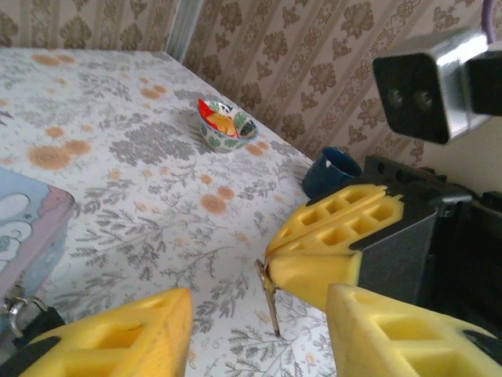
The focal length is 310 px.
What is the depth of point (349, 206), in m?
0.142
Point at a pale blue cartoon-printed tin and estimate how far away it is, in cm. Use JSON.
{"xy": [35, 208], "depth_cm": 24.2}
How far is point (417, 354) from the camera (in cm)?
5.8
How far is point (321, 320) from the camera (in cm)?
38.6
